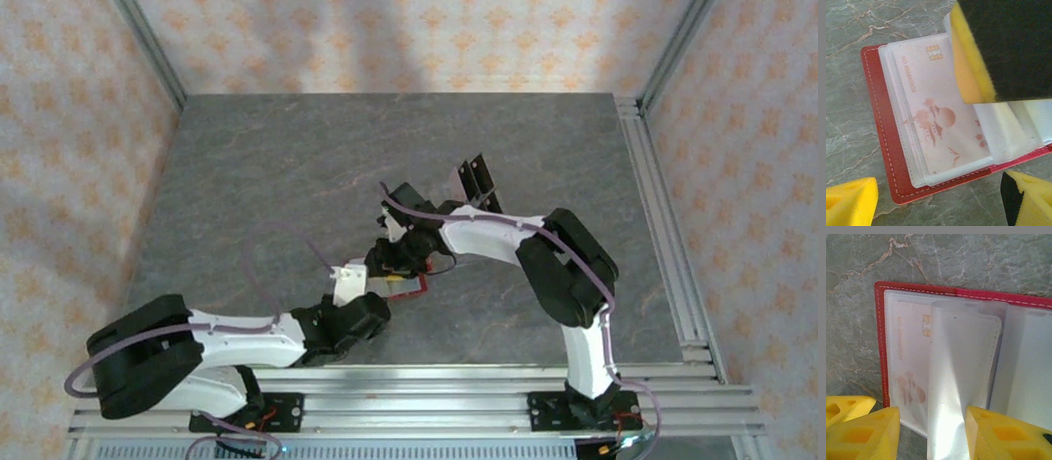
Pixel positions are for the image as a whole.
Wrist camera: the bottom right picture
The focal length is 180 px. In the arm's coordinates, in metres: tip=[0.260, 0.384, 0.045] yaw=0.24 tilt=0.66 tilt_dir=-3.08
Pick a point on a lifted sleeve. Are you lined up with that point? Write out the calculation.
Lifted sleeve: pixel (948, 389)
Spot straight below the gripper: (942, 405)
Gap right in the image ~ 0.003 m
Gap up in the image ~ 0.011 m
Image right, in the arm's axes = (cos(yaw), sin(yaw)) = (cos(0.24), sin(0.24)) = (0.971, 0.238)
Image up, in the arm's axes = (-sin(yaw), cos(yaw)) = (-0.238, 0.971)
Move = gap right * image right + gap up * image up = 0.003 * (0.971, 0.238) + 0.011 * (-0.238, 0.971) = (0.000, 0.011) m
Target = tip + move = (0.260, 0.384) + (0.000, 0.011) = (0.260, 0.395) m
Distance to move = sqrt(0.000**2 + 0.011**2) = 0.011 m
Lined up (within 0.02 m)? 0.011 < 0.02, so yes
